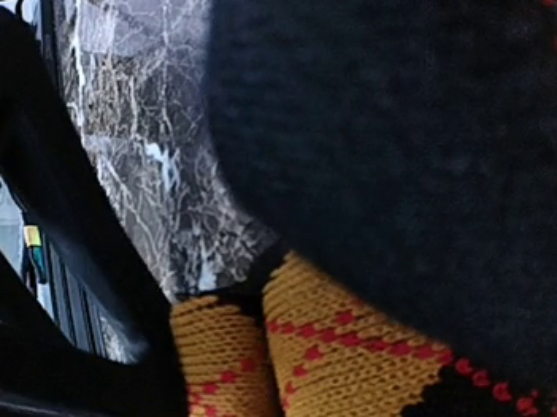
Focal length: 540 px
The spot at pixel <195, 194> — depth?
Approximately 13.5cm

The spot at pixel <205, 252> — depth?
Approximately 12.9cm

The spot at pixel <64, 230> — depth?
Approximately 9.0cm

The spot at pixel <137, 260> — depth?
Approximately 9.5cm

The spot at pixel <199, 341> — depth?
Approximately 8.6cm

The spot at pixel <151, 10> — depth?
Approximately 17.5cm

